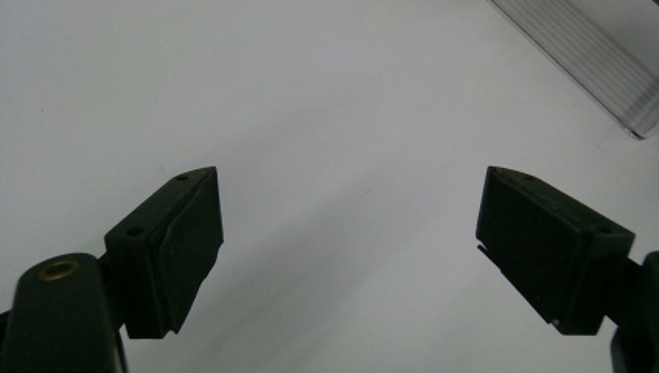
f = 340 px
<question>distance from the surface at [392, 201] to the surface at [204, 185], in m? Tell me briefly.</question>
<answer>The distance is about 0.131 m.</answer>
<question>How far is the surface at [477, 300] from me, looking through this camera, in m? Tell me briefly.</question>
<answer>That's 0.188 m.</answer>
<question>what is distance of the surface at [373, 80] to the camera
Report lengths in m. Tell me briefly.</question>
<answer>That's 0.234 m.</answer>
<question>What distance separates the surface at [465, 247] from the surface at [600, 219], in m? Tell me briefly.</question>
<answer>Just about 0.132 m.</answer>
<question>Which is closer to the camera if you compare the surface at [204, 185] and the surface at [465, 247]? Tell me briefly.</question>
<answer>The surface at [204, 185] is nearer the lens.</answer>
<question>What's the camera depth reading for the surface at [456, 83], in m? Tell me briefly.</question>
<answer>The depth is 0.254 m.</answer>
<question>How much farther than the surface at [600, 219] is the surface at [392, 201] from the camera, in m? Tell me briefly.</question>
<answer>I'd say 0.127 m.</answer>
<question>How far apart, point to point, are the surface at [373, 80] and the surface at [477, 300], in m? Tell me briefly.</question>
<answer>The distance is about 0.155 m.</answer>
